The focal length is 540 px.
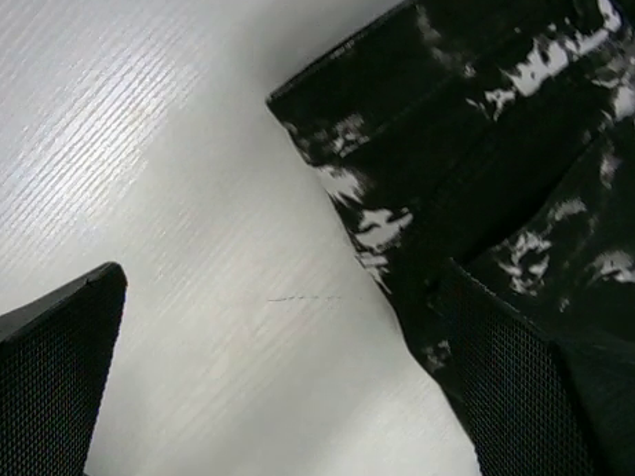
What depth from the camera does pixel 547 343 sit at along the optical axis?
9.1 cm

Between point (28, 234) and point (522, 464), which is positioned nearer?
point (522, 464)

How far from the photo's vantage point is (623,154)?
11.69 inches

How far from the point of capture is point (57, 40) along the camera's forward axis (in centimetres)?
24.8

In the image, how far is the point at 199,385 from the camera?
0.312m

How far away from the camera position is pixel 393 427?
34.4 centimetres

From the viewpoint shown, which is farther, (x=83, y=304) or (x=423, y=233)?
(x=423, y=233)

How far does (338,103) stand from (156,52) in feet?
0.309

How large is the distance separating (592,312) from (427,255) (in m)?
0.119

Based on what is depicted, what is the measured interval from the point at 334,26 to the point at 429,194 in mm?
98

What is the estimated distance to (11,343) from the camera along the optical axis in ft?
0.287

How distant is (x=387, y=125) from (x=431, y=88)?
0.091 feet

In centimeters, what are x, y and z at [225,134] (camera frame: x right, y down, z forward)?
(-4.8, -5.4, 27.5)

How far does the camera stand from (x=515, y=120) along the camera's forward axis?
0.278 metres

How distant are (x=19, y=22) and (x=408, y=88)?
18.9cm

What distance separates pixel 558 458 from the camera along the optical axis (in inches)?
3.48

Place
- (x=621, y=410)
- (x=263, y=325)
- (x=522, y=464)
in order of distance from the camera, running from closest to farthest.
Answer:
(x=621, y=410) < (x=522, y=464) < (x=263, y=325)

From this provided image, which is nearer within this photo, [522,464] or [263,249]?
[522,464]

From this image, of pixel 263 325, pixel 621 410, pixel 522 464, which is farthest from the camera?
pixel 263 325

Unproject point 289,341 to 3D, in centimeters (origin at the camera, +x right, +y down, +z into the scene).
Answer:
(-1.6, 5.9, 31.5)

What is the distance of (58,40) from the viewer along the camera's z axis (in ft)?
0.816

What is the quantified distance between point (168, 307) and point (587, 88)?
0.248m

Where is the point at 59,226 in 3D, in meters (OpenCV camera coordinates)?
(-0.134, -0.006, 0.273)
